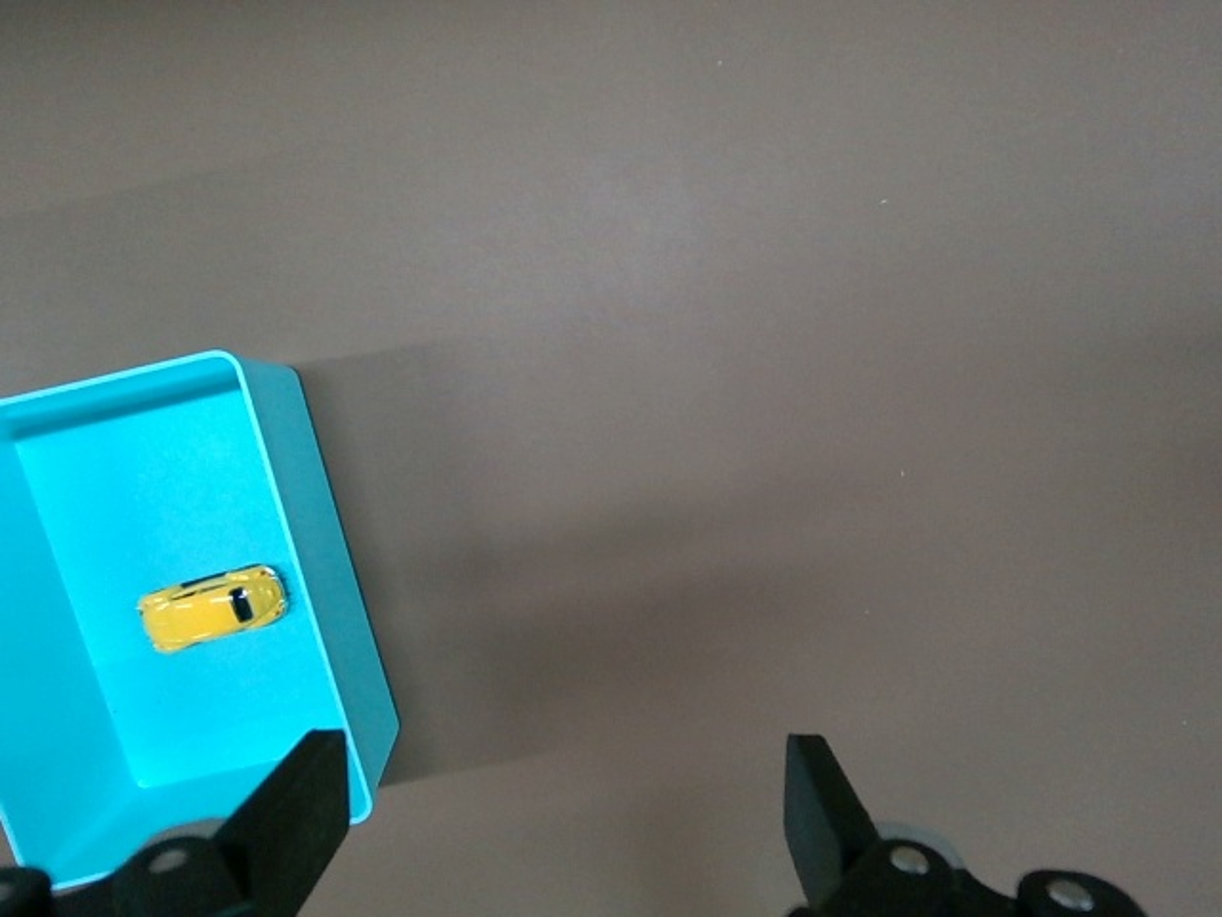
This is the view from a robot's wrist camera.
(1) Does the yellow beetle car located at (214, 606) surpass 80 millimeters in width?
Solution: no
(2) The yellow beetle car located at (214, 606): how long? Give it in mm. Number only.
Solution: 101
